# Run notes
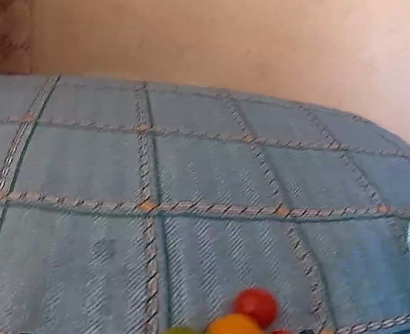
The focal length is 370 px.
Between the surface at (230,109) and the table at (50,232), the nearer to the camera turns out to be the table at (50,232).
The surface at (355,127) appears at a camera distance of 555 mm.
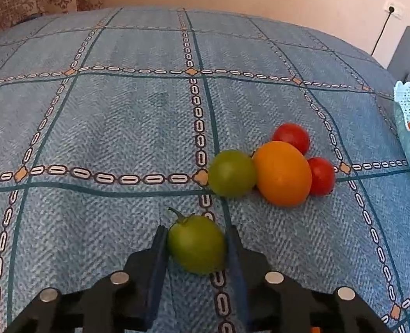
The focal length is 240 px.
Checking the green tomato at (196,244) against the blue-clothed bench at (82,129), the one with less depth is the green tomato.
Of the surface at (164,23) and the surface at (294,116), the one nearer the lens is the surface at (294,116).
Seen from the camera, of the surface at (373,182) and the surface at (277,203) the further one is the surface at (373,182).
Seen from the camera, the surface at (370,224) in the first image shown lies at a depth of 346 mm.
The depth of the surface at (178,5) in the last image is 898 mm.
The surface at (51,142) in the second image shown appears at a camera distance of 146 mm.
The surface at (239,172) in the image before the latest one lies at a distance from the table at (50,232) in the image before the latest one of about 196 mm.
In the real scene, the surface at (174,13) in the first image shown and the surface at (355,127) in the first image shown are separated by 729 mm, point to point.
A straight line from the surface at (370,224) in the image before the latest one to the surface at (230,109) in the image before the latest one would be 245 mm long.
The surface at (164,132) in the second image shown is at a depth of 175 mm.
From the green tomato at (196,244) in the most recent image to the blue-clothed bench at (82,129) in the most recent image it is 121 mm.
